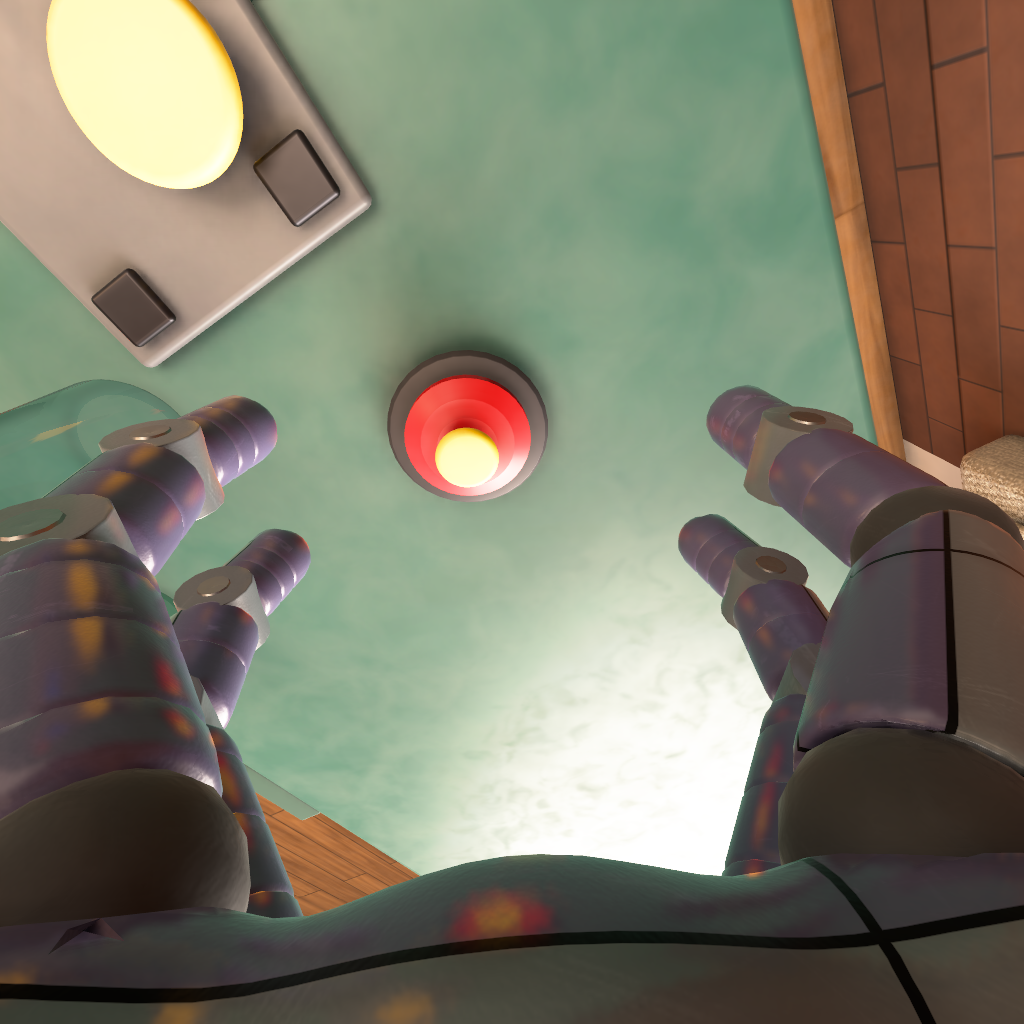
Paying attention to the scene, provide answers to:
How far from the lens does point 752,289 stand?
0.225 metres

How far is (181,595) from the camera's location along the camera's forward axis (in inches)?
5.08

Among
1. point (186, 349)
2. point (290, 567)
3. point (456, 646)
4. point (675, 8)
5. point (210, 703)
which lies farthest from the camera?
point (456, 646)

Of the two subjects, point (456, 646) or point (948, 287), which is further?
point (948, 287)

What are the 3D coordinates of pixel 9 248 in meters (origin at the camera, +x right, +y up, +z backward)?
(-0.208, 0.109, -0.201)

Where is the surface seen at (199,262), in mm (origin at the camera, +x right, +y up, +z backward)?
(-129, 103, -201)

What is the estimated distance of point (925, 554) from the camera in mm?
66

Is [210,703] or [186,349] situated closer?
[210,703]

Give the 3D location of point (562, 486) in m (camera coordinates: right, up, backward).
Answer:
(0.028, 0.014, -0.273)

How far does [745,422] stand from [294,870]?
2972 millimetres

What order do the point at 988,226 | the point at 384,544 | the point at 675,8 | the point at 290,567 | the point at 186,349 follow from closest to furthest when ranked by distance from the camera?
the point at 290,567 → the point at 675,8 → the point at 186,349 → the point at 384,544 → the point at 988,226

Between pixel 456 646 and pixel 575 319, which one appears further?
pixel 456 646

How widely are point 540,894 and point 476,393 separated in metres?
0.203

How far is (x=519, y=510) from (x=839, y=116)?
3.891ft

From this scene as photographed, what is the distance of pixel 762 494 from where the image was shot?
11.9 centimetres

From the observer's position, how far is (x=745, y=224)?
21.2cm

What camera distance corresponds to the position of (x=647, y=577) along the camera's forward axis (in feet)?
1.018

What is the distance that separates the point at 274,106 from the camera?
177mm

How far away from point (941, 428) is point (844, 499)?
142.2 cm

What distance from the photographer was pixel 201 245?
198 mm

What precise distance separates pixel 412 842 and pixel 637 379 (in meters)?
0.464

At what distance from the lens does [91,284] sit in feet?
0.665

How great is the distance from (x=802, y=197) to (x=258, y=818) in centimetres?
28.0
